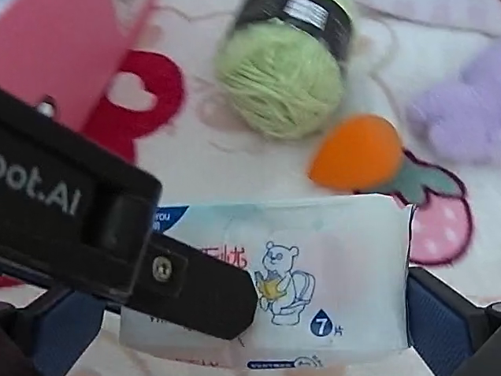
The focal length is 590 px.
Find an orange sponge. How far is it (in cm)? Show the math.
Pixel: (362, 151)
Edges: (325, 138), (395, 173)
Apparent size = √((395 - 325)² + (173 - 138)²) = 78 px
Physical size ≈ 4.2 cm
Depth = focal length × physical size / apparent size = 590 × 4.2 / 78 = 31.8 cm
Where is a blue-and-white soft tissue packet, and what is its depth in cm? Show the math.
Pixel: (328, 262)
Edges: (263, 202), (269, 368)
Apparent size = √((269 - 263)² + (368 - 202)²) = 166 px
Physical size ≈ 4.2 cm
Depth = focal length × physical size / apparent size = 590 × 4.2 / 166 = 14.9 cm
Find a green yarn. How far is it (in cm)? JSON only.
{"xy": [280, 76], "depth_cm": 31.0}
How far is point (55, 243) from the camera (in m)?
0.076
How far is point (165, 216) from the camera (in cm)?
16.6
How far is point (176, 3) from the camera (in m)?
0.456
